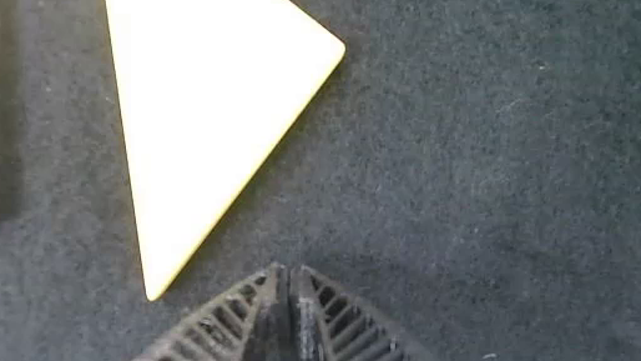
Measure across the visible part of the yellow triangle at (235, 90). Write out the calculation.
True size ≈ 5.4 cm
Edges: (120, 107), (325, 78)
Size in the image = √((325 - 120)² + (107 - 78)²) = 207 px
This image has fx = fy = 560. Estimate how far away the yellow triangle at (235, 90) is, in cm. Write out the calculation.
Depth = focal length × true size / size in the image = 560 × 5.4 / 207 = 14.6 cm
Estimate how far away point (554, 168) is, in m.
0.155
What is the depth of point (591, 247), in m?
0.156
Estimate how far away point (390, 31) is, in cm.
15.3
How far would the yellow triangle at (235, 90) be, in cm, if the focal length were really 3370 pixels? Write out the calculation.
Depth = focal length × true size / size in the image = 3370 × 5.4 / 207 = 87.9 cm
